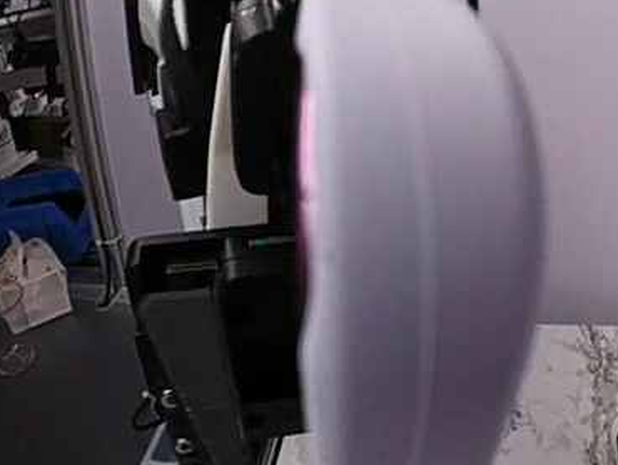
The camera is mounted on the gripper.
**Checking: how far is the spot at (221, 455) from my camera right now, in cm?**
12.3cm

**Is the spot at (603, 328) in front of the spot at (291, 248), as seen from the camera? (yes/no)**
no

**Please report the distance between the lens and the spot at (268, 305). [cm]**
16.6cm

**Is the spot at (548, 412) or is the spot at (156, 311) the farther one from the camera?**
the spot at (548, 412)

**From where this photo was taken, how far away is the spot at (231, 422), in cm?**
12.8cm

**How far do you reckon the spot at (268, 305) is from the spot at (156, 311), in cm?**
3.5cm

